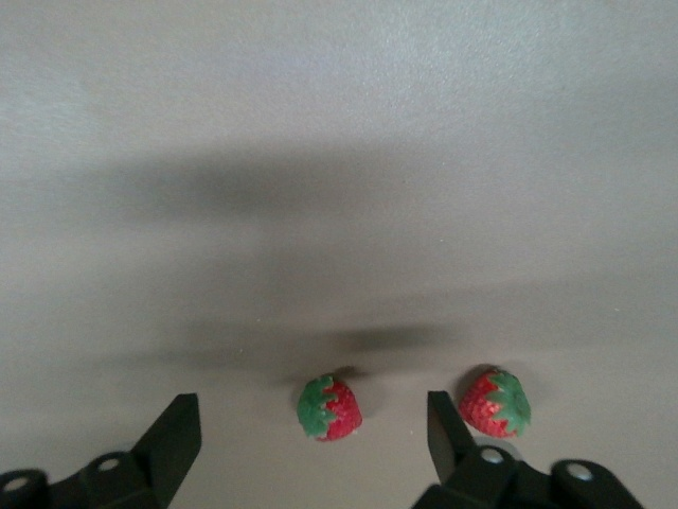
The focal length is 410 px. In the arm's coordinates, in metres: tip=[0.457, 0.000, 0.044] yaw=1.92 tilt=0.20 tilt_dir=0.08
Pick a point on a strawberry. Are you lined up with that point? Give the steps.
Strawberry: at (495, 407)
Going straight down, the gripper lands at: (324, 345)
Error right in the image ~ 0.083 m
Error up in the image ~ -0.022 m
Image right, in the arm's axes = (cos(yaw), sin(yaw)) = (cos(1.92), sin(1.92)) = (-0.342, 0.940)
Image up, in the arm's axes = (-sin(yaw), cos(yaw)) = (-0.940, -0.342)
Move = error right * image right + error up * image up = 0.083 * (-0.342, 0.940) + (-0.022) * (-0.940, -0.342) = (-0.008, 0.086) m
Target = tip + move = (0.457, 0.000) + (-0.008, 0.086) = (0.449, 0.086) m
Length of the move = sqrt((-0.008)**2 + 0.086**2) = 0.086 m
Lined up (within 0.02 m)? 0.086 >= 0.02, so no
